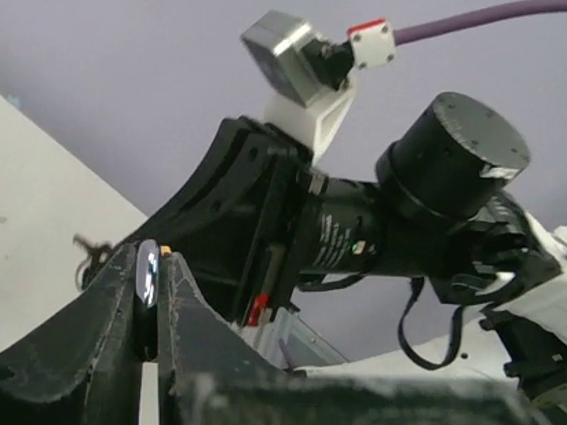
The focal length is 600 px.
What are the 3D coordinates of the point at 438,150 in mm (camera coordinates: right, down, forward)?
(79, -33, 331)

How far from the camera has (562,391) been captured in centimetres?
56.5

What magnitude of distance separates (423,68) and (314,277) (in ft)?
1.607

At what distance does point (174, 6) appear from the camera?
0.739 m

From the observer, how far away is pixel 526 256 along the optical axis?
38.8 centimetres

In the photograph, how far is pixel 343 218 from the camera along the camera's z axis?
0.332 metres

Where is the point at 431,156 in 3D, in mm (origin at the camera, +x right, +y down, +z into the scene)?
(76, -30, 333)

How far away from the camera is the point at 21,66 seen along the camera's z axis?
0.812 metres

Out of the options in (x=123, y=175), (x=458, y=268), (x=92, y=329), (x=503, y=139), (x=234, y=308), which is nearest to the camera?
(x=92, y=329)

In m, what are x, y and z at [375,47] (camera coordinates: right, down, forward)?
(0.041, -0.077, 0.287)

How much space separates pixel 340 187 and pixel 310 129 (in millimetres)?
46

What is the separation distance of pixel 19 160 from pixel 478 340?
0.571 meters

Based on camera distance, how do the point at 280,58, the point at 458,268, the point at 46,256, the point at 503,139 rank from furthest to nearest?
the point at 46,256 → the point at 458,268 → the point at 503,139 → the point at 280,58

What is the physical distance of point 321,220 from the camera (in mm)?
321

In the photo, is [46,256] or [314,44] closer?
[314,44]

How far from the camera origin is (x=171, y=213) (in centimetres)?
31.4

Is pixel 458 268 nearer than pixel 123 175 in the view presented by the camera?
Yes

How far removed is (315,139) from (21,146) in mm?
580

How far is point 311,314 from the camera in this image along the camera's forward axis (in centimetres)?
94.1

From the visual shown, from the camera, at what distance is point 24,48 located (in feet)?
2.614

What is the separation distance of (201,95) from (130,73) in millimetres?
104

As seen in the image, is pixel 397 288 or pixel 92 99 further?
pixel 397 288

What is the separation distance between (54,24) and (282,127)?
1.951 feet
